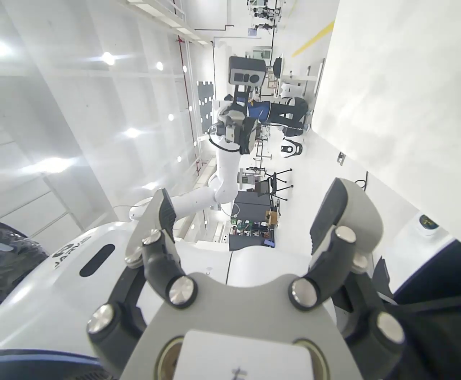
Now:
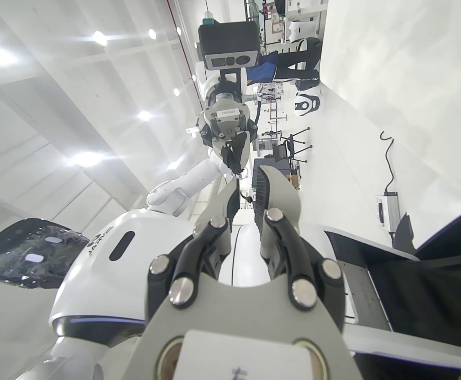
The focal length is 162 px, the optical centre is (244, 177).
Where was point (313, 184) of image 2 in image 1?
[292, 223]
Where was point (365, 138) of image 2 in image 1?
hidden
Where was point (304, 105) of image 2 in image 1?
[289, 148]
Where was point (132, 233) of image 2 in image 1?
[112, 246]
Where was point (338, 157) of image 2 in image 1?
[316, 198]
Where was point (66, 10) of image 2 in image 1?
[81, 28]
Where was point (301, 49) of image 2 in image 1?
[289, 104]
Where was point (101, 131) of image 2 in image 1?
[80, 139]
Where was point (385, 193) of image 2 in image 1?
hidden
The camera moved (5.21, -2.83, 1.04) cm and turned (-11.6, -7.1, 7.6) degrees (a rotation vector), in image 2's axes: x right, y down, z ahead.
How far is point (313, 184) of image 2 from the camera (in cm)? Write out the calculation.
In image 1: (292, 223)
Lens distortion: small
Corrected for the turn = (292, 223) rotated by (11.6, 7.1, -7.6) degrees = (316, 182)
Shift in x = 316 - 313 = 3 px, too small to triangulate
Estimated depth: about 323.6 cm
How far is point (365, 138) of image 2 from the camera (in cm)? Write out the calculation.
In image 1: hidden, so can't triangulate
Estimated depth: about 145.9 cm
